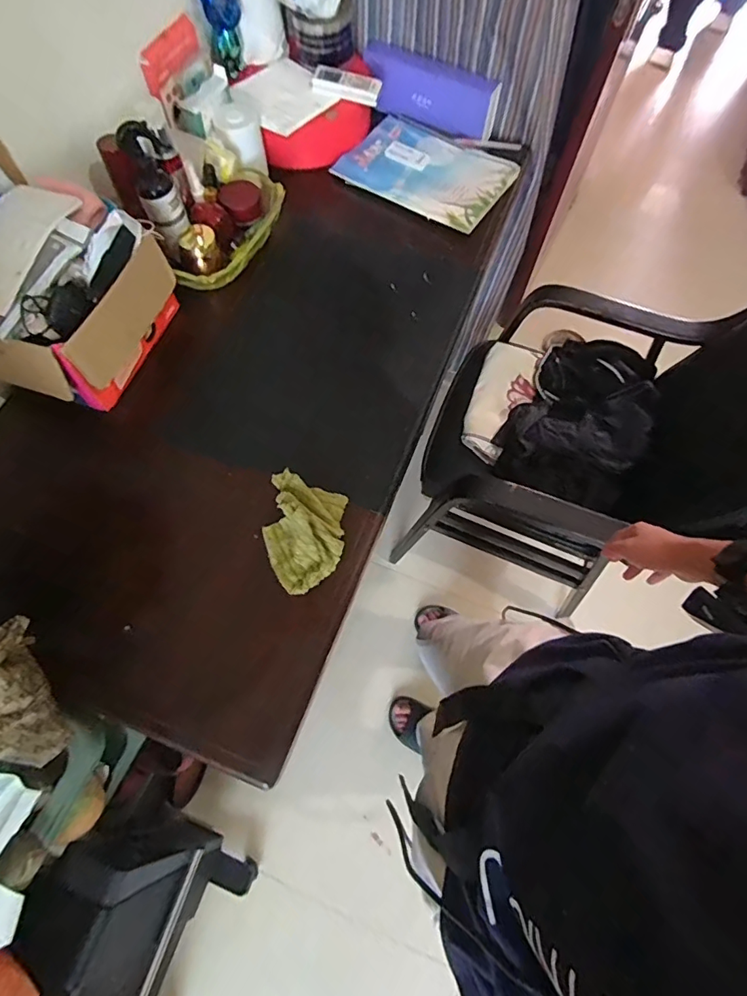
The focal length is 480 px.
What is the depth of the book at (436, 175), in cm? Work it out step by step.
Edges: (330, 173), (519, 165)
True size ≈ 35.3 cm
Apparent size = √((519 - 330)² + (173 - 165)²) = 189 px
Distance = focal length · true size / apparent size = 480 · 35.3 / 189 = 89.7 cm
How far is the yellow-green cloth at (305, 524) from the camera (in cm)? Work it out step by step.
Edges: (288, 469), (289, 595)
True size ≈ 16.3 cm
Apparent size = √((289 - 288)² + (595 - 469)²) = 126 px
Distance = focal length · true size / apparent size = 480 · 16.3 / 126 = 62.1 cm
